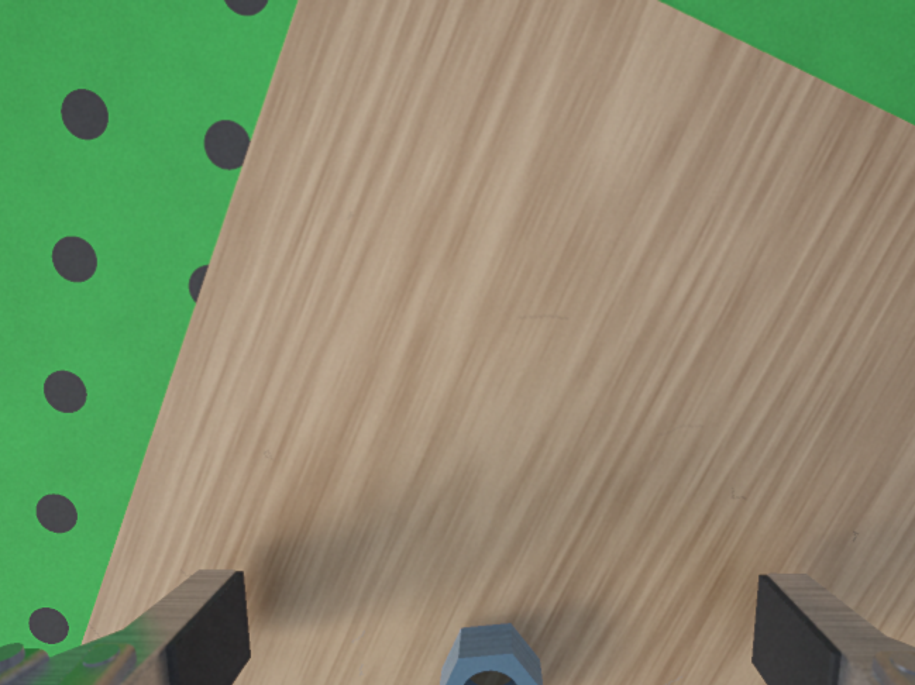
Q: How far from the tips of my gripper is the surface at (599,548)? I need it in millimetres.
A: I'd put it at 26 mm.
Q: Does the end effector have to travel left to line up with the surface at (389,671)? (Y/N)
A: Y.
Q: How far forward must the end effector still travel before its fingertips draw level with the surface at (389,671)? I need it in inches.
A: The surface at (389,671): 0.2 in.
